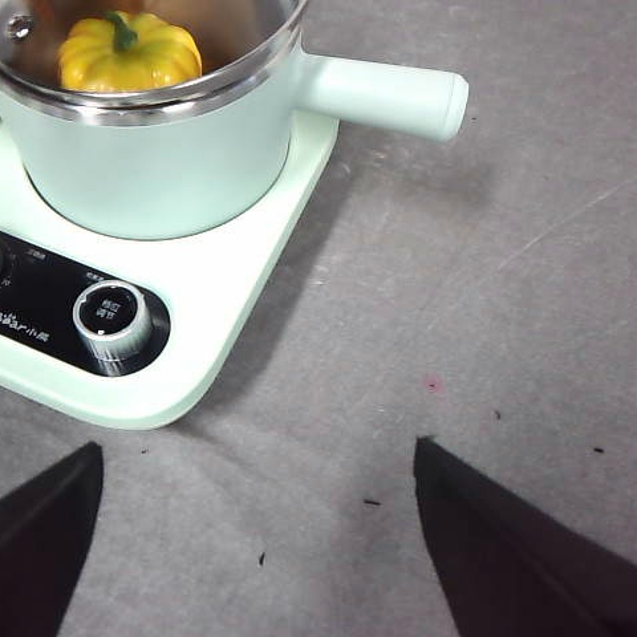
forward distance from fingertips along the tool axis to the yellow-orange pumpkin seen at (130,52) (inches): 9.4
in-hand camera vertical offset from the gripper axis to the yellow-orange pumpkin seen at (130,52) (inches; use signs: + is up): 3.4
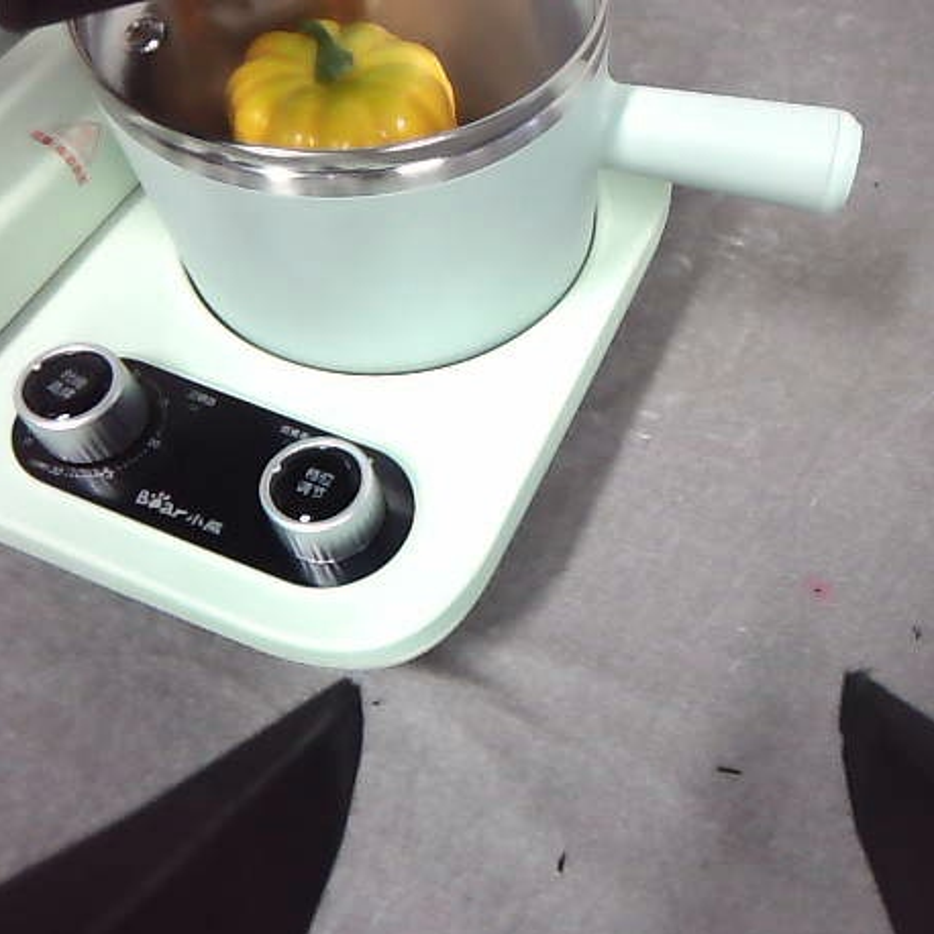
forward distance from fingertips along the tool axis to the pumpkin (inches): 9.3
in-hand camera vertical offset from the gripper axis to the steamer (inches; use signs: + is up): 1.6
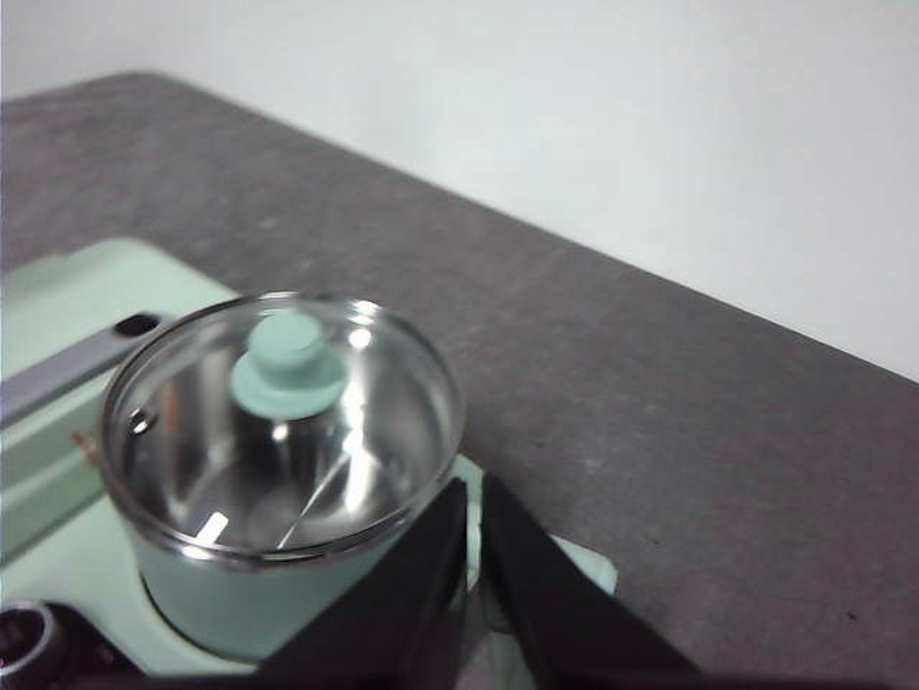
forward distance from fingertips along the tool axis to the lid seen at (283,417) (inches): 5.6
